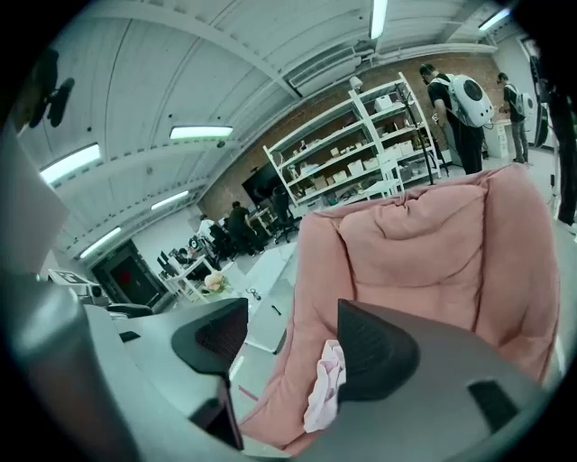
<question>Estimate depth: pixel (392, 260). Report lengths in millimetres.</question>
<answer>292</answer>
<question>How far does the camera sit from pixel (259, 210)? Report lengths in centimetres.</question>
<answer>418.4</answer>
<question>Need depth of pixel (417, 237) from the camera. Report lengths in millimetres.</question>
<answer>249</answer>
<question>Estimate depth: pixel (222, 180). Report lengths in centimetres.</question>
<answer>448.5</answer>
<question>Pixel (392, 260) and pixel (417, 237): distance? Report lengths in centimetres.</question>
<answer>8.2</answer>
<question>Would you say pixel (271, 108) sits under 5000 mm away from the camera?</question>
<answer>yes</answer>
